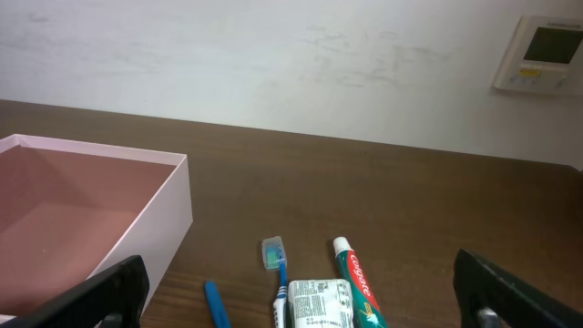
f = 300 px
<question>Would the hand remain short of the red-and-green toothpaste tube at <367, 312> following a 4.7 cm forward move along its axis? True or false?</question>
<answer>true</answer>
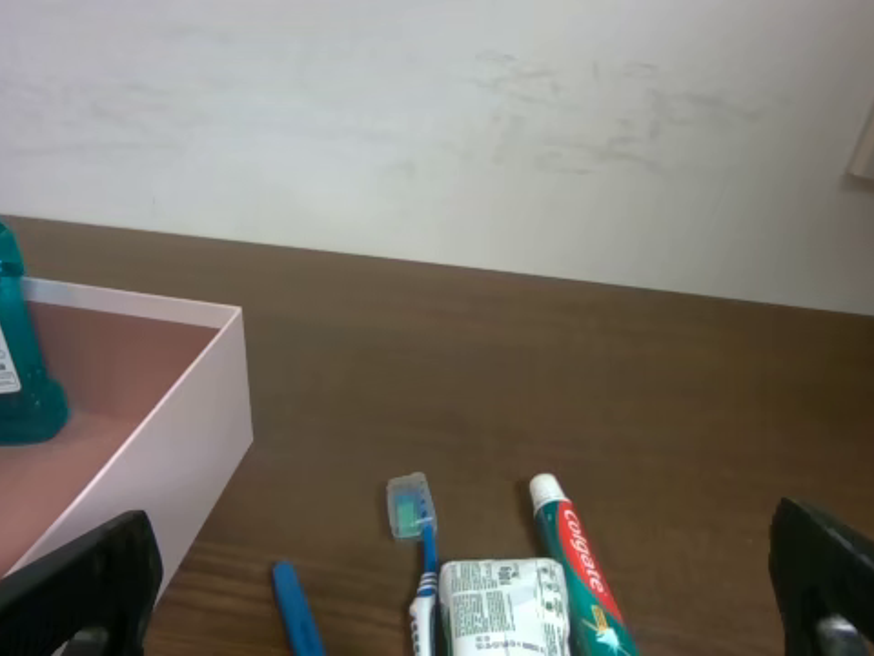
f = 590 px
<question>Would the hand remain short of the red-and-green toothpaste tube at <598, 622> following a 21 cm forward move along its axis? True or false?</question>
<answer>false</answer>
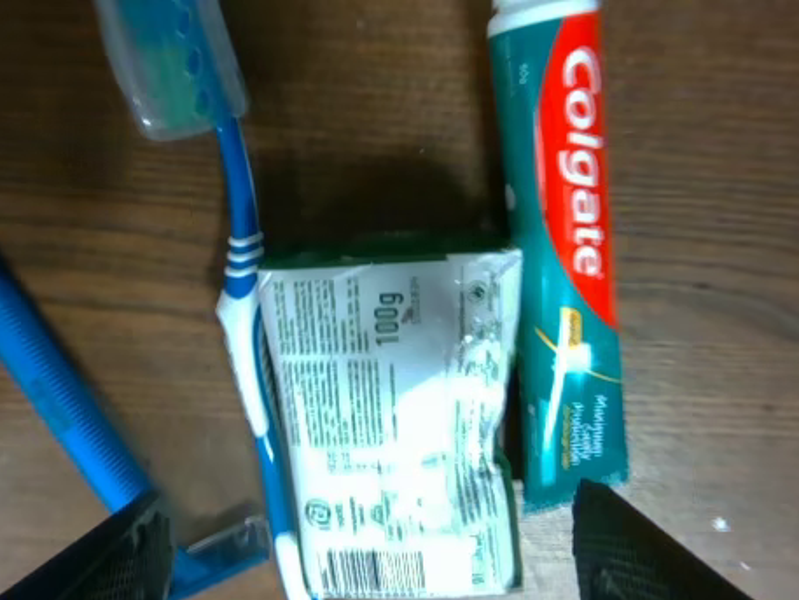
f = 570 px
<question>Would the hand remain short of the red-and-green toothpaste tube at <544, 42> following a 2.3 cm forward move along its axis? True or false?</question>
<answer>true</answer>
